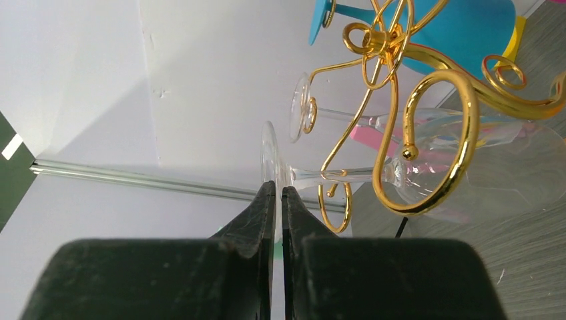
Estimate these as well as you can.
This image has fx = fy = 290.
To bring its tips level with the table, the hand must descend 37.1 cm.
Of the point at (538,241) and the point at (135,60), the point at (135,60) is higher.
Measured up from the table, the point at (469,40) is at 21.3 cm.
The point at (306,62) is 28.7 cm above the table.
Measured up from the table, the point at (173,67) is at 53.0 cm.
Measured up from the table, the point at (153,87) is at 57.3 cm.
